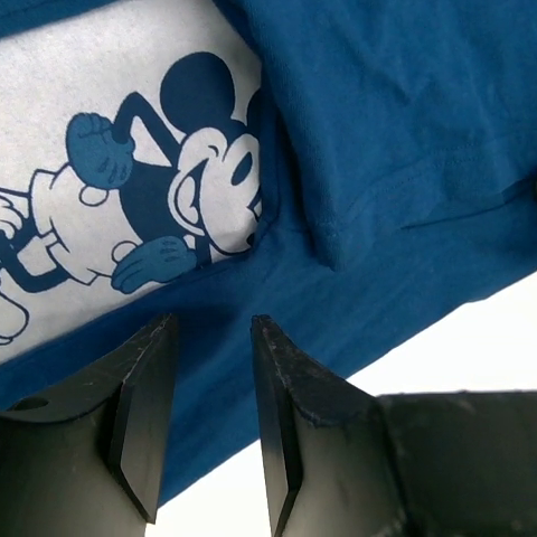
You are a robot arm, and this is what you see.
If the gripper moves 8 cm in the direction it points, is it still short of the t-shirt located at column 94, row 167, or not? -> no
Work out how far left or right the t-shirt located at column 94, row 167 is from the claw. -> Something like 3.7 cm left.
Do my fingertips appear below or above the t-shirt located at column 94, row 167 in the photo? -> In the photo, the fingertips are below the t-shirt located at column 94, row 167.
